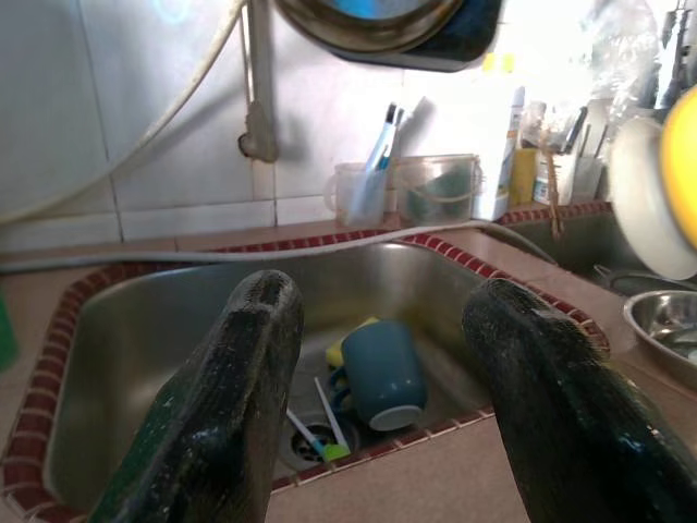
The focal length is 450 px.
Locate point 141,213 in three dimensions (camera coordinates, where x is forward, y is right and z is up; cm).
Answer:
(51.2, -24.7, 5.5)

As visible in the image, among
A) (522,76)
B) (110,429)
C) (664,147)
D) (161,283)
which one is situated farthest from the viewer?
(522,76)

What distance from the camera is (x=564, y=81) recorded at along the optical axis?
2.139ft

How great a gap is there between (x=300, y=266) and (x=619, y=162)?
362mm

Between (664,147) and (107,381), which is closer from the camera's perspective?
(664,147)

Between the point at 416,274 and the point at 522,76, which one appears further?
the point at 522,76

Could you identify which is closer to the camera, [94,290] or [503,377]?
[503,377]

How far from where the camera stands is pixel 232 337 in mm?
71

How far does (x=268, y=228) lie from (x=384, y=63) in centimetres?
26.6

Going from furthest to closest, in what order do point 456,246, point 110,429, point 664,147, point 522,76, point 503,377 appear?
point 522,76 > point 456,246 > point 110,429 > point 664,147 > point 503,377

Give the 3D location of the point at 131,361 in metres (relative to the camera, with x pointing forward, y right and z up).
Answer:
(0.441, -0.223, -0.103)

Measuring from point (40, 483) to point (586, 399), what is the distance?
25.4 centimetres

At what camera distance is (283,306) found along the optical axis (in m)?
0.088

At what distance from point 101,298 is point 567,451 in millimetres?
438

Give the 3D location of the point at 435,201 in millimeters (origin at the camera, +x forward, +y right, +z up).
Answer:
(553, 104, 74)

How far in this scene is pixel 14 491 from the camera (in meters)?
0.202

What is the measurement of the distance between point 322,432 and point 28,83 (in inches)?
17.97

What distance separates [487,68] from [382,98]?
5.69 inches

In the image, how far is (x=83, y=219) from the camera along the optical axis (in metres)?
0.488

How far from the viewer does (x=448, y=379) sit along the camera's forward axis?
51.7 cm

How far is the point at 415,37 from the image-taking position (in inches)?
20.85

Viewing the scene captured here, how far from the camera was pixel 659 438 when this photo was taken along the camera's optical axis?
0.056m

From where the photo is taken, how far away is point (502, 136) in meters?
0.586
